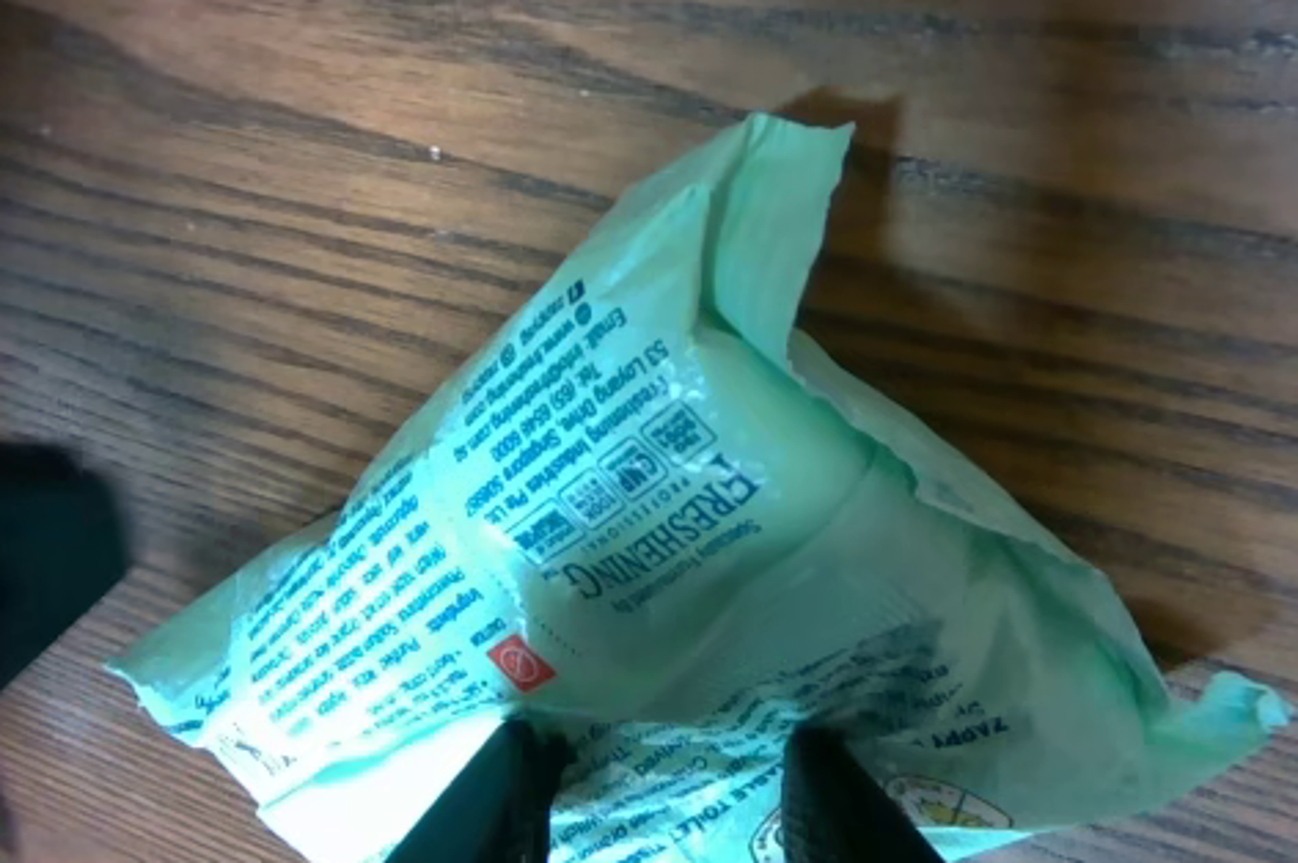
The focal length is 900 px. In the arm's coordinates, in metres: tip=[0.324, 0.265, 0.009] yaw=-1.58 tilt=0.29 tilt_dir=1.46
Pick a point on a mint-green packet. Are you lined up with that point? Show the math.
Mint-green packet: pixel (664, 548)
Going straight down, the gripper lands at: (688, 771)
Gap right in the image ≈ 0.002 m
Gap up in the image ≈ 0.033 m
Image right, in the arm's axes = (cos(yaw), sin(yaw)) = (cos(-1.58), sin(-1.58)) = (-0.009, -1.000)
Image up, in the arm's axes = (-sin(yaw), cos(yaw)) = (1.000, -0.009)
Move = gap right × image right + gap up × image up = 0.002 × (-0.009, -1.000) + 0.033 × (1.000, -0.009) = (0.033, -0.002) m
Target = tip + move = (0.324, 0.265) + (0.033, -0.002) = (0.357, 0.263) m
Distance to move = √(0.033² + (-0.002)²) = 0.033 m
Lined up (within 0.02 m)? 0.033 ≥ 0.02, so no
